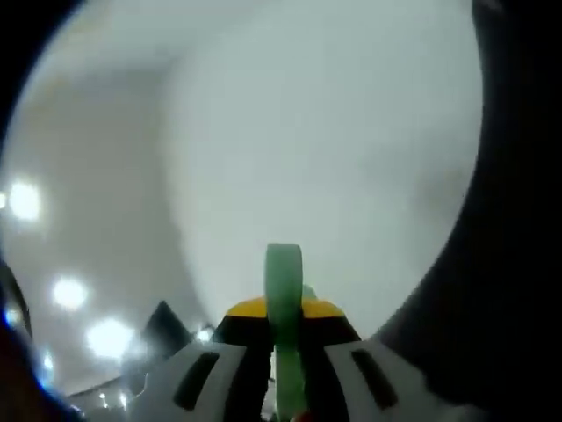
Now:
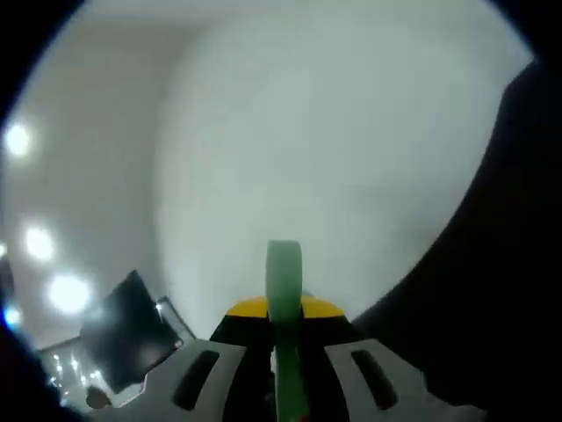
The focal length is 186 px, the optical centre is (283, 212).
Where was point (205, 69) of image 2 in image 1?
[188, 96]
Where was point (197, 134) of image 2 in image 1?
[197, 160]
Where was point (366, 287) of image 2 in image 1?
[402, 273]
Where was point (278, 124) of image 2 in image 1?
[268, 125]
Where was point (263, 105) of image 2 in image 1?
[249, 111]
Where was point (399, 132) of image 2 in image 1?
[388, 92]
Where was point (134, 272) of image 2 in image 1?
[163, 302]
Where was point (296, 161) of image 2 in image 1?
[294, 156]
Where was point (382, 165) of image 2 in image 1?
[382, 133]
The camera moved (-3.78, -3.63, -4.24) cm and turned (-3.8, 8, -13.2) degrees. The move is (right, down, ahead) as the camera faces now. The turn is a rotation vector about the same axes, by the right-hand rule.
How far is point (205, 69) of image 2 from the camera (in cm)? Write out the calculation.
Match in image 1: (188, 96)
Lens distortion: too large to triangulate
Depth by eye ≈ 68.7 cm
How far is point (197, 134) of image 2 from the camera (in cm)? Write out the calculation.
Match in image 1: (197, 160)
Lens distortion: too large to triangulate
Depth by eye ≈ 81.2 cm
